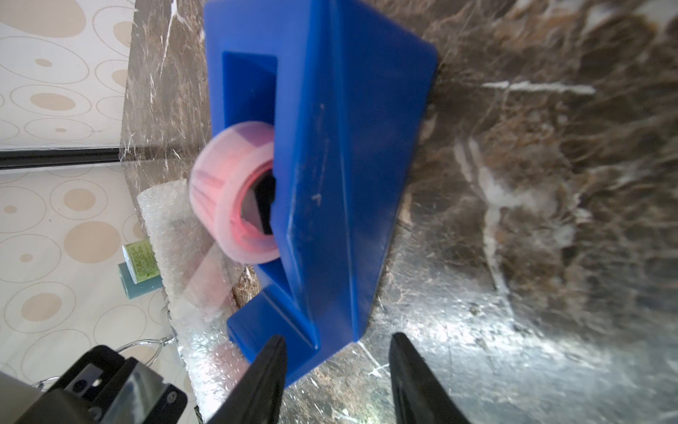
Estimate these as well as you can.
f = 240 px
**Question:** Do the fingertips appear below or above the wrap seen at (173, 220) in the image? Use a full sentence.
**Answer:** In the image, the fingertips are below the wrap seen at (173, 220).

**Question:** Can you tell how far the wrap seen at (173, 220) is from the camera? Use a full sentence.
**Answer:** Measured from the camera, the wrap seen at (173, 220) is 26.2 centimetres away.

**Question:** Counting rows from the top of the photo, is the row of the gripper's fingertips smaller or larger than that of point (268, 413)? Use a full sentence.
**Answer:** The row number is smaller for the gripper's fingertips.

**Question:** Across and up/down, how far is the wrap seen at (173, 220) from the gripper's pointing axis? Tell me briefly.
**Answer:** It's 18.4 centimetres left and 3.8 centimetres down.

